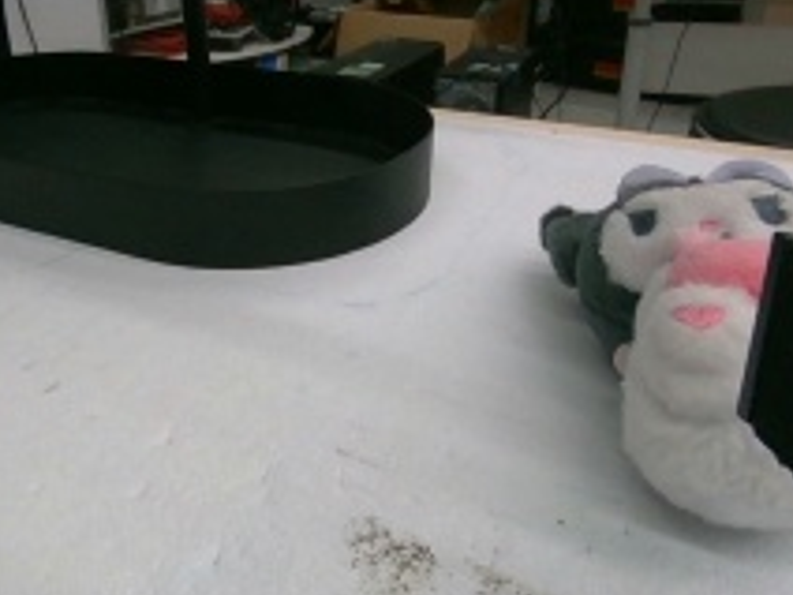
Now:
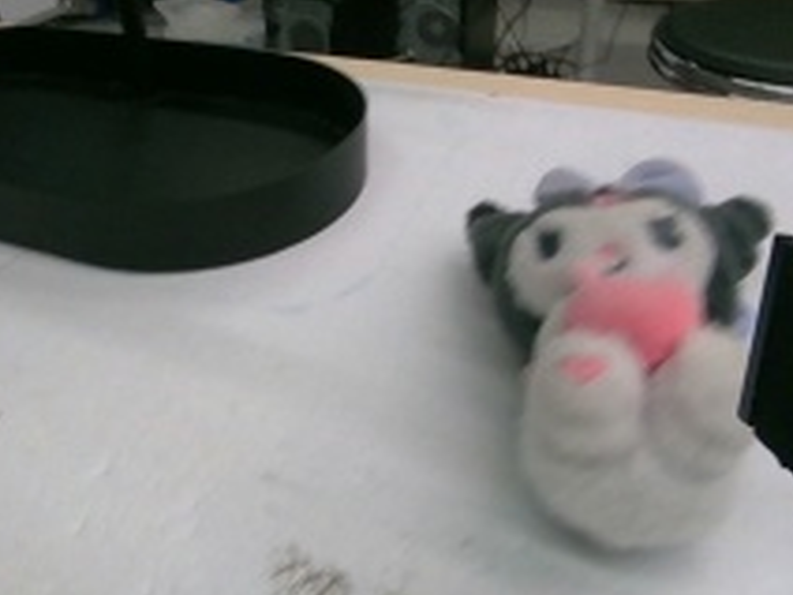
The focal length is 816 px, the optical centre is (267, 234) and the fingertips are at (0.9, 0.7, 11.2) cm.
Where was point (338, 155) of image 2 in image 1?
[404, 160]
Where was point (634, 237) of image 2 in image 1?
[738, 211]
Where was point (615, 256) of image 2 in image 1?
[719, 228]
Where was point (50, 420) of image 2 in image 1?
[110, 392]
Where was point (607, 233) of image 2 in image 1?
[708, 208]
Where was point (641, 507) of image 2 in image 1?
[763, 473]
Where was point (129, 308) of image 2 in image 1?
[190, 297]
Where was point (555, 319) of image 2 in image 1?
[658, 285]
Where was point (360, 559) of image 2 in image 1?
[446, 533]
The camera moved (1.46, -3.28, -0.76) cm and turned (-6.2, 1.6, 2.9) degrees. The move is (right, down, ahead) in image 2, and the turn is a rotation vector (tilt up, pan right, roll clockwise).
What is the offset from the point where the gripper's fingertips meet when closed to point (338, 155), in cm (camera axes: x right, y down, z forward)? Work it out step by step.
Match in image 1: (404, 160)
Lens distortion: small
Corrected for the turn = (404, 160) rotated by (6.2, -1.6, -2.9) degrees = (376, 64)
Parallax in y = 64 - 155 = -91 px
Pixels from centre = 64 - 234 = -170 px
Depth = (focal length * move down - pixels from centre * move ahead) / parallax = (816 * (-3.28) - (-170) * (-0.76)) / (-91) = (-2676.48 - 129.2) / (-91) = -2805.68 / (-91) = 30.8 cm
Right of the camera = (x - centre x) * depth / focal length = (338 - 267) * 30.8 / 816 = 2.7 cm
Down from the camera = (y - centre y) * depth / focal length = (155 - 234) * 30.8 / 816 = -3.0 cm
Offset = (right, down, depth) - fingertips = (2.7, -3.0, 30.8) - (0.9, 0.7, 11.2) = (1.8, -3.7, 19.6) cm
Is that point where the fingertips would close? no
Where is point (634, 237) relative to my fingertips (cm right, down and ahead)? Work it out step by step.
Match in image 1: (738, 211)
Lens distortion: small
Corrected for the turn = (738, 211) rotated by (6.2, -1.6, -2.9) degrees = (709, 100)
Parallax in y = 100 - 237 = -137 px
Pixels from centre = 100 - 234 = -134 px
Depth = (focal length * move down - pixels from centre * move ahead) / parallax = (816 * (-3.28) - (-134) * (-0.76)) / (-137) = (-2676.48 - 101.84) / (-137) = -2778.32 / (-137) = 20.3 cm
Right of the camera = (x - centre x) * depth / focal length = (634 - 267) * 20.3 / 816 = 9.1 cm
Down from the camera = (y - centre y) * depth / focal length = (237 - 234) * 20.3 / 816 = 0.1 cm
Offset = (right, down, depth) - fingertips = (9.1, 0.1, 20.3) - (0.9, 0.7, 11.2) = (8.2, -0.6, 9.1) cm
Is that point where the fingertips would close? no
